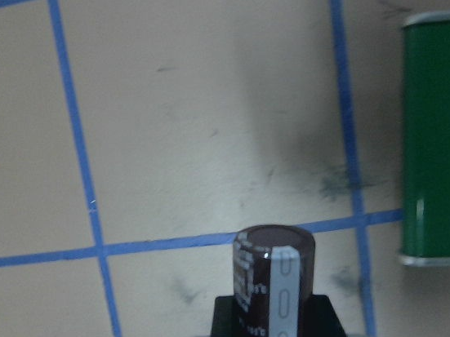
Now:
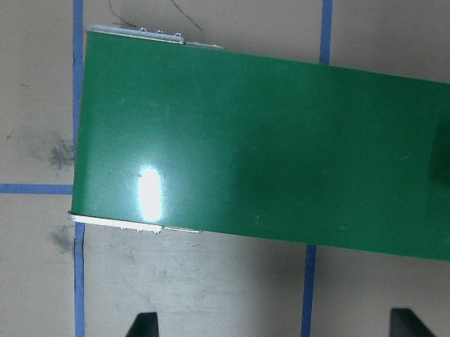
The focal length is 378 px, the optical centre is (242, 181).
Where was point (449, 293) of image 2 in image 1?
out of view
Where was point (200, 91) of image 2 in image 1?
out of view
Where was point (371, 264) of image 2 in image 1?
out of view
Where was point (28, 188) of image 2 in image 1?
[300, 228]
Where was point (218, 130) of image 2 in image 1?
out of view
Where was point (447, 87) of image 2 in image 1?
out of view
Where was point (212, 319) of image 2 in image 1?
out of view
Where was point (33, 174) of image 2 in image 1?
[304, 212]
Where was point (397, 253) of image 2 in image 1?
out of view
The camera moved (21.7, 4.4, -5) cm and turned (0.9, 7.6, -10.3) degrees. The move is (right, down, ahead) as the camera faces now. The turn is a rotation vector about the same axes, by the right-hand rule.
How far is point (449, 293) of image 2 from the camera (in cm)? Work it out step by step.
Same point in image 1: out of view, so can't triangulate
Estimated depth ≈ 40.8 cm
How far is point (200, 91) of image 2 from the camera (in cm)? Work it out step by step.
Same point in image 1: out of view, so can't triangulate
Estimated depth ≈ 31.2 cm
